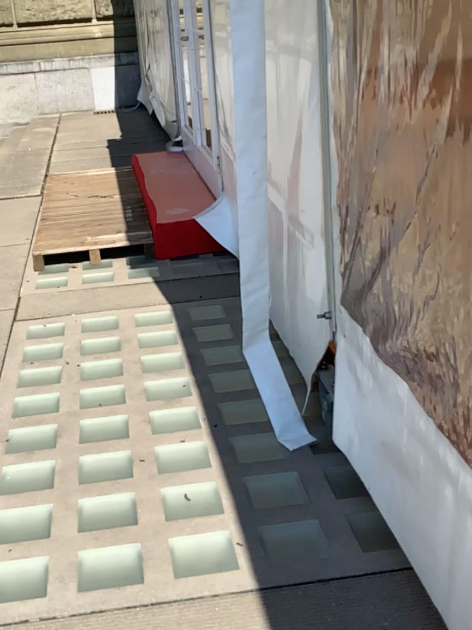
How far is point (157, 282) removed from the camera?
478 cm

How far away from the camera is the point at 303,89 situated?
9.14 ft

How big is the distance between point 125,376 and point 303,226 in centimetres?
116

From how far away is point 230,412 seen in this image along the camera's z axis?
3.27m

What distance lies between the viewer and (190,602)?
2346 mm

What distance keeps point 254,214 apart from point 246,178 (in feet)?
0.43

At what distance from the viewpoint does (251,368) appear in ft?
10.4

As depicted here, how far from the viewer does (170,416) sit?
3.30 meters

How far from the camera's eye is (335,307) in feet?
9.62

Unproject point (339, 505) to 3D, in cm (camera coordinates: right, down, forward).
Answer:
(31, 58, 272)

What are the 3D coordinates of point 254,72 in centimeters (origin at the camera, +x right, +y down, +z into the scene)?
(7, -82, 284)

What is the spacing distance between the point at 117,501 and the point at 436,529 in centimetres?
115

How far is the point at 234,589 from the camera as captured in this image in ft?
7.80

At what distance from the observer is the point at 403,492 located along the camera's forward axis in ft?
7.49

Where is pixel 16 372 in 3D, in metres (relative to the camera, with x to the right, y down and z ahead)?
(-0.97, 0.25, 3.76)
